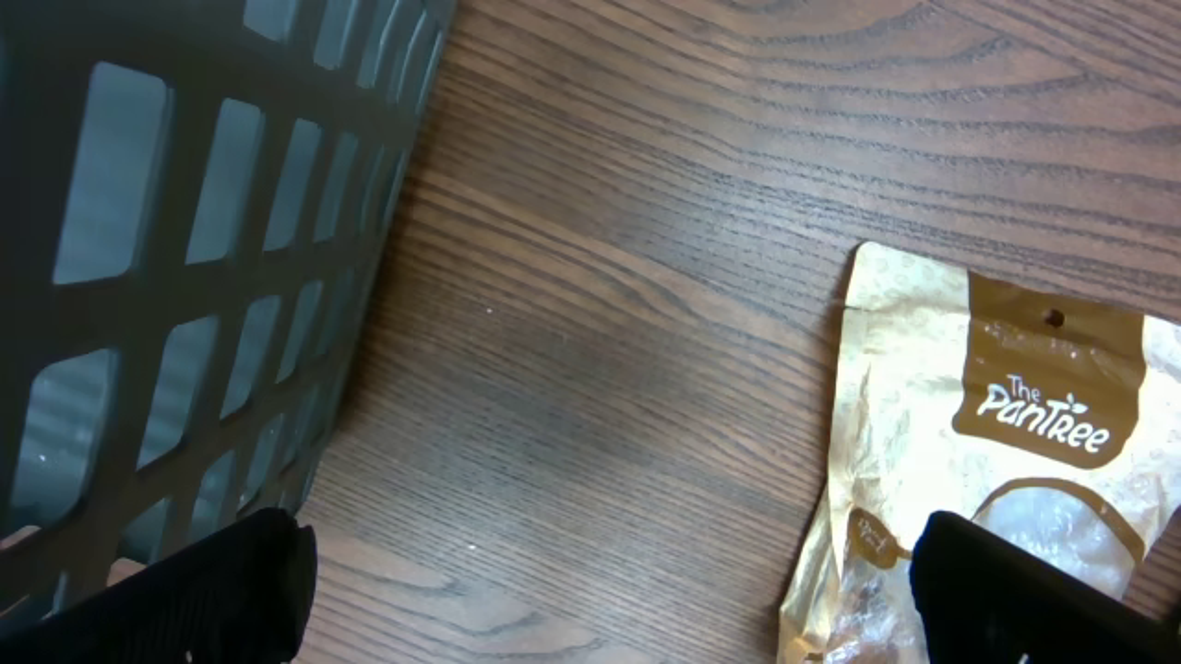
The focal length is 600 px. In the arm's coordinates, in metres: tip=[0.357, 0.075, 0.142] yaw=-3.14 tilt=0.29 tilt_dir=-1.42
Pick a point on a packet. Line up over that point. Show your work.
Packet: at (1006, 414)
Going straight down, the gripper lands at: (607, 356)
Offset right in the image: about 0.153 m
Offset up in the image: about -0.017 m
Image right, in the arm's axes = (cos(yaw), sin(yaw)) = (cos(-3.14), sin(-3.14)) = (-1.000, -0.002)
Image up, in the arm's axes = (-sin(yaw), cos(yaw)) = (0.002, -1.000)
Move = offset right * image right + offset up * image up = 0.153 * (-1.000, -0.002) + (-0.017) * (0.002, -1.000) = (-0.153, 0.017) m
New position = tip + move = (0.357, 0.075) + (-0.153, 0.017) = (0.204, 0.092) m
Distance to move = sqrt((-0.153)^2 + 0.017^2) = 0.154 m
Lined up before moving (within 0.02 m)? 0.154 >= 0.02, so no
